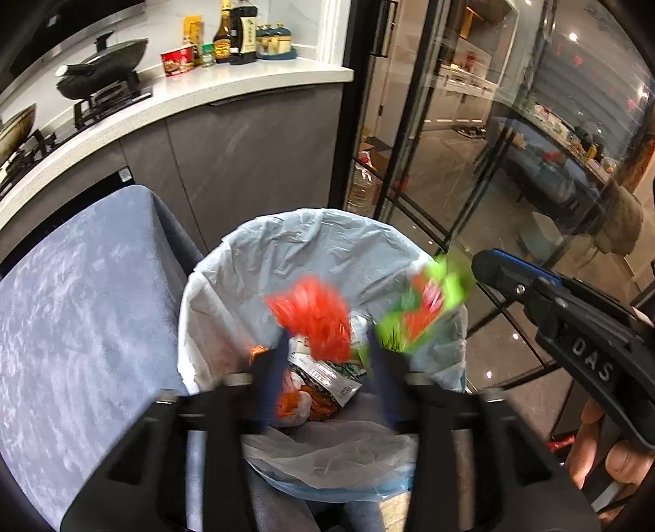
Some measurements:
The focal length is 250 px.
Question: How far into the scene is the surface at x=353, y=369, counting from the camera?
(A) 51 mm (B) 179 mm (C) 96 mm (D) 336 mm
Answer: (D)

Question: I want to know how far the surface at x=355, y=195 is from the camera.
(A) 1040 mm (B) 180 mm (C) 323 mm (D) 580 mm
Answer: (A)

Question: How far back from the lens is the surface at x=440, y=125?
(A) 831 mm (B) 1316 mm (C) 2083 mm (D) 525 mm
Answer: (D)

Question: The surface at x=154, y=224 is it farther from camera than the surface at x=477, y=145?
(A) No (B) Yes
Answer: (A)

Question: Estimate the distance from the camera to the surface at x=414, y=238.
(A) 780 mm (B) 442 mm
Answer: (A)

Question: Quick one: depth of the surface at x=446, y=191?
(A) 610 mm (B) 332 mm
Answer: (A)

